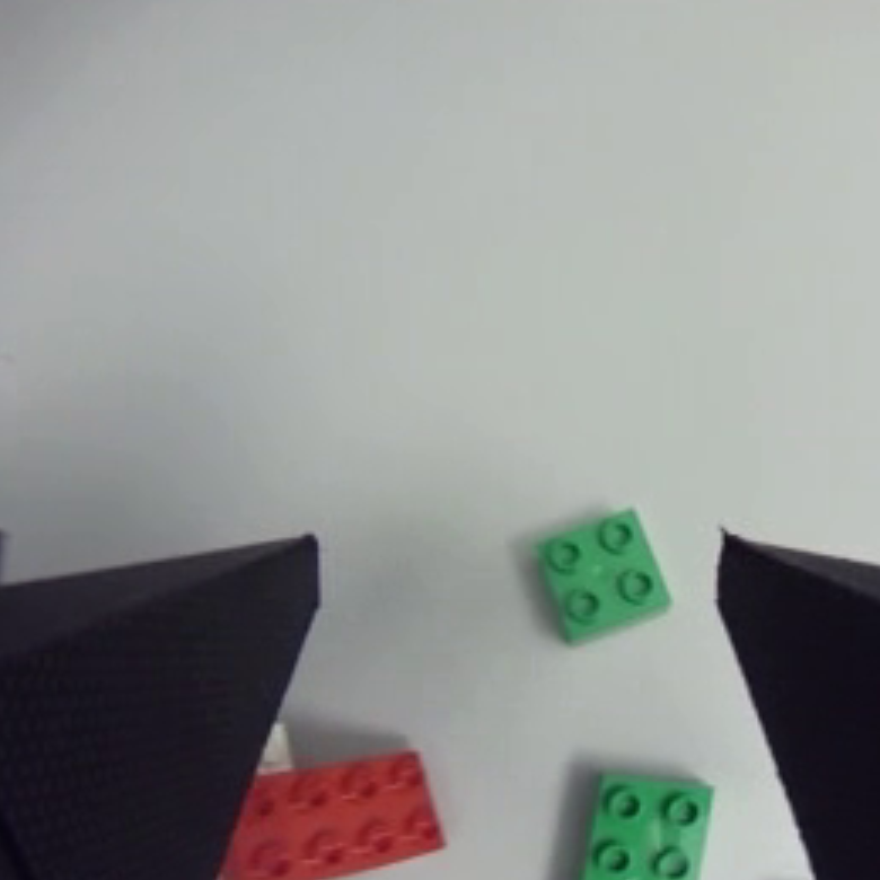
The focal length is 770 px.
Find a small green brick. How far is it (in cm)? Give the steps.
Pixel: (600, 570)
Endpoints: (552, 595), (650, 558)
Apparent size = sqrt((650 - 552)**2 + (595 - 558)**2) = 105 px
Actual size ~ 3.0 cm
Distance from the camera = focal length * actual size / apparent size = 770 * 3.0 / 105 = 22.0 cm
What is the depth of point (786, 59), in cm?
33.5
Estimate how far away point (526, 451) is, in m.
0.256
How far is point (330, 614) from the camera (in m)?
0.235
